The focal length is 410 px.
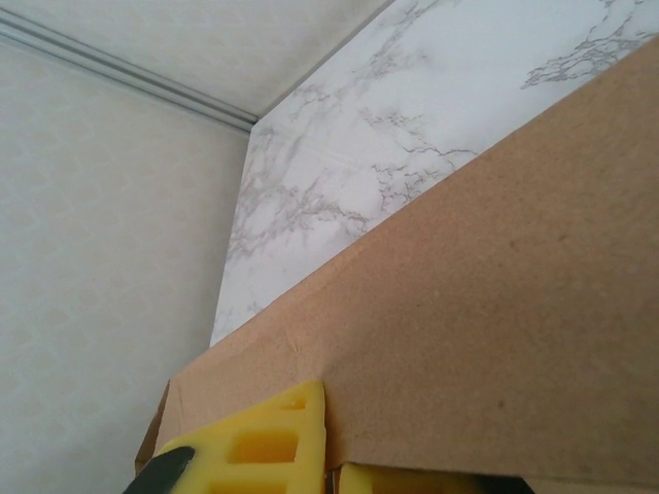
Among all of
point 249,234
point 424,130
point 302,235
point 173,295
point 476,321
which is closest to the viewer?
point 476,321

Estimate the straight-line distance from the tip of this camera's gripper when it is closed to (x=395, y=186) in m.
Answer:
0.275

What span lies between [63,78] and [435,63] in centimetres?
60.2

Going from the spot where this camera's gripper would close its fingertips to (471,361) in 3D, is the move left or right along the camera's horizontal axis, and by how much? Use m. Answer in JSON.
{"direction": "right", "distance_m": 0.021}

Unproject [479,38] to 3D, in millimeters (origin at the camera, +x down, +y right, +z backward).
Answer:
(-159, 112, -301)

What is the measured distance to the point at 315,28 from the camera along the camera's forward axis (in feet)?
1.728

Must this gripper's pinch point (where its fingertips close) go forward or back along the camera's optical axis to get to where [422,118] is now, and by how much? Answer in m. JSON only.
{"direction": "forward", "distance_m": 0.245}

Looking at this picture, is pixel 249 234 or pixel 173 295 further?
pixel 173 295

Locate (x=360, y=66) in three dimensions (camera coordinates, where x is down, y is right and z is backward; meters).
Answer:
(-0.205, 0.035, -0.448)

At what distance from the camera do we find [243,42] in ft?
1.884

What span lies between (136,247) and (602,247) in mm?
724

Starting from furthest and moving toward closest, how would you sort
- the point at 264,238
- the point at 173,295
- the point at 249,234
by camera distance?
the point at 173,295
the point at 249,234
the point at 264,238

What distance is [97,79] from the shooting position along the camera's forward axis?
2.177ft

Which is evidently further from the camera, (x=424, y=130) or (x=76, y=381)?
(x=76, y=381)

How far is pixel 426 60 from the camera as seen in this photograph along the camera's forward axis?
35.0 centimetres

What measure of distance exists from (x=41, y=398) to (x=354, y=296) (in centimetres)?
69.0

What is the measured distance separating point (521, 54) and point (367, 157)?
0.538ft

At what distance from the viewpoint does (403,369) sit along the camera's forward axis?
0.234ft

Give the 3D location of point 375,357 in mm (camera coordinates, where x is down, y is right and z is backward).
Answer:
(21, 9, -79)

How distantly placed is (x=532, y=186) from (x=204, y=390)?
0.489 feet

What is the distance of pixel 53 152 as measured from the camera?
2.049ft

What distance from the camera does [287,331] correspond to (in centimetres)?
11.5

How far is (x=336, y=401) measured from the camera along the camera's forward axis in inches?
3.29

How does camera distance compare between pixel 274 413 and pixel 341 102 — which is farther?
pixel 341 102

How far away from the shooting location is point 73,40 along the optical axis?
620mm

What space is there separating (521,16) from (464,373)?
29.6 cm

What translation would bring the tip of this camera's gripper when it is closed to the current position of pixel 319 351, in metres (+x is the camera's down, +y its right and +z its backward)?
(-0.012, -0.003, -0.004)
